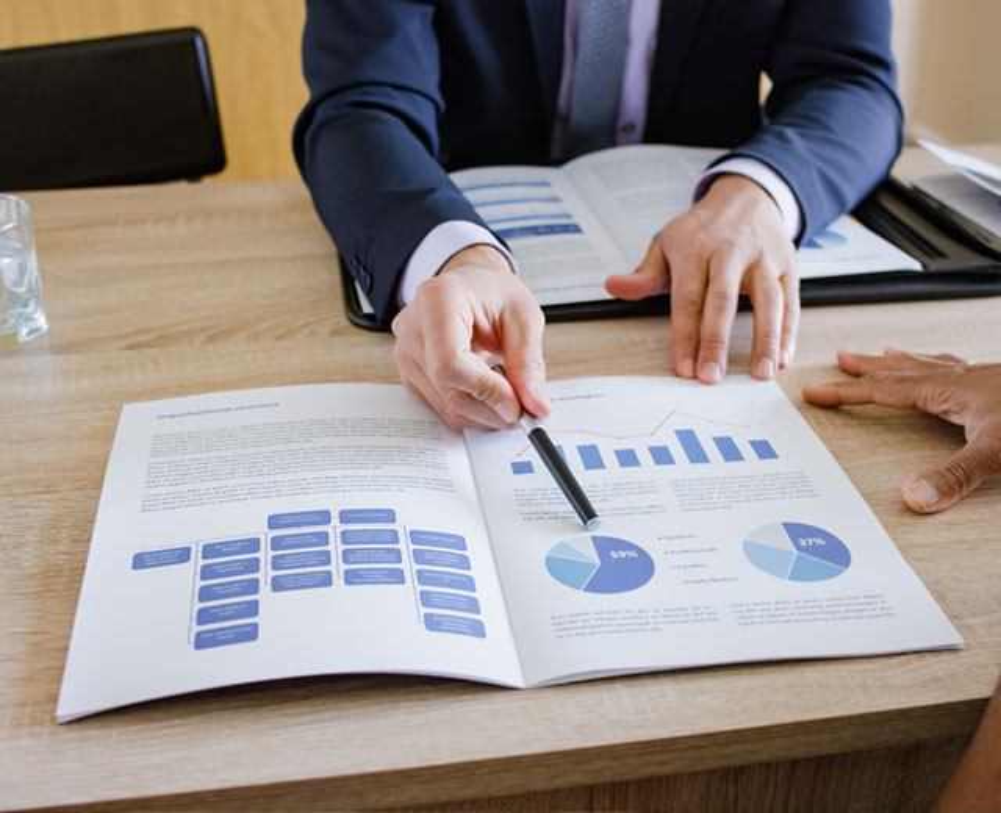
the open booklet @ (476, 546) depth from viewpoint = 72 cm
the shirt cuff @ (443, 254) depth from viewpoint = 91 cm
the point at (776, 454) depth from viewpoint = 79 cm
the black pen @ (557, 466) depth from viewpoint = 75 cm
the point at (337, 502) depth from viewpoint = 73 cm
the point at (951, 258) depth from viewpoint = 99 cm
